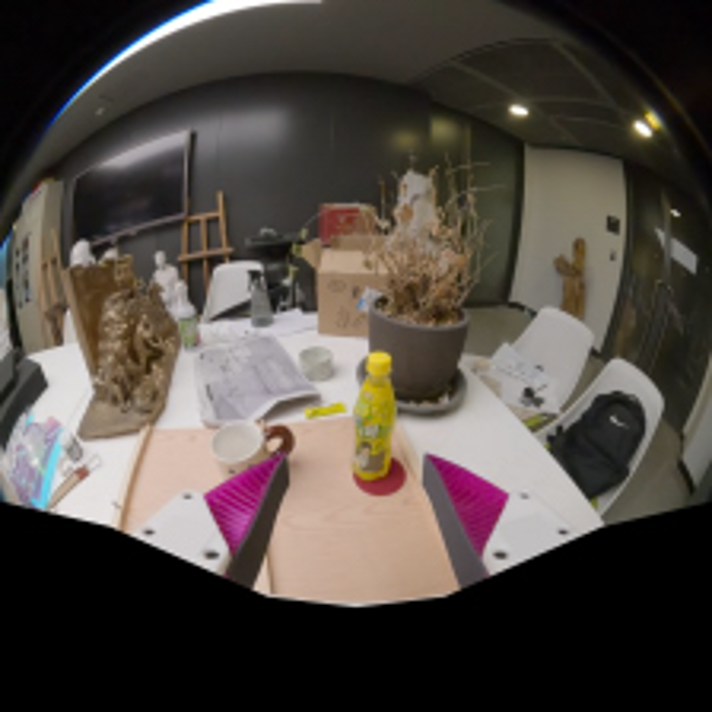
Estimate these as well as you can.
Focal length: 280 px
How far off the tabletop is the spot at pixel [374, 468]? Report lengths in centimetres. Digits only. 4
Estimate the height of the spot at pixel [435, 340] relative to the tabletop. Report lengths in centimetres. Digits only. 18
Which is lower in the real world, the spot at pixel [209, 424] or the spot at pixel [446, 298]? spot at pixel [209, 424]
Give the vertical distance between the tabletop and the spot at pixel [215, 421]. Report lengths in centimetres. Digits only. 3
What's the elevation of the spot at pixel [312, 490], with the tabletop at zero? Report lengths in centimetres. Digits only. 0
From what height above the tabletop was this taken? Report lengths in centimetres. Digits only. 41
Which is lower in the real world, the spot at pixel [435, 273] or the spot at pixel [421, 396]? spot at pixel [421, 396]
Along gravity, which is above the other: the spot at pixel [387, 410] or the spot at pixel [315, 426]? spot at pixel [387, 410]
